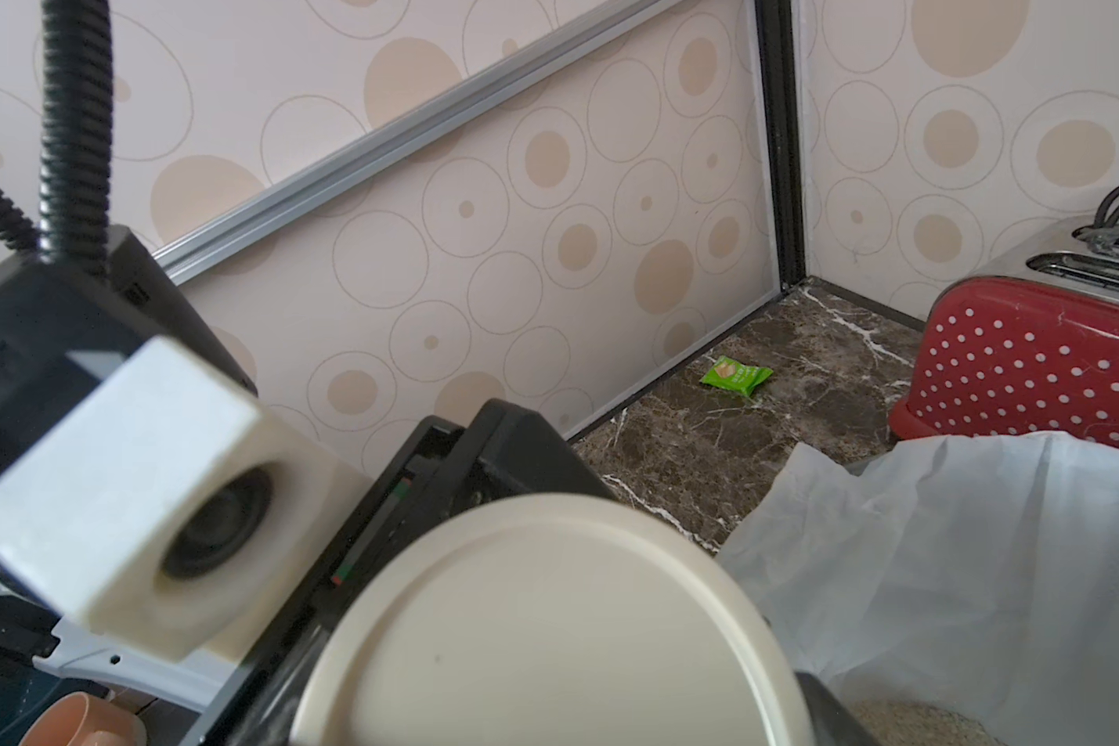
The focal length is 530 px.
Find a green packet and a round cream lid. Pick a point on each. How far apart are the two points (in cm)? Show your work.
Green packet: pixel (733, 376), depth: about 71.6 cm
Round cream lid: pixel (555, 718), depth: about 8.2 cm
Difference across the image: about 25.6 cm
Depth difference = 71.6 - 8.2 = 63.4 cm
Distance = sqrt(difference across the image^2 + depth difference^2) = sqrt(25.6^2 + 63.4^2) = 68.4 cm
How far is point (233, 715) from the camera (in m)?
0.12
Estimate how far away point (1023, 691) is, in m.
0.32
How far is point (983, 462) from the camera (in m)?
0.24
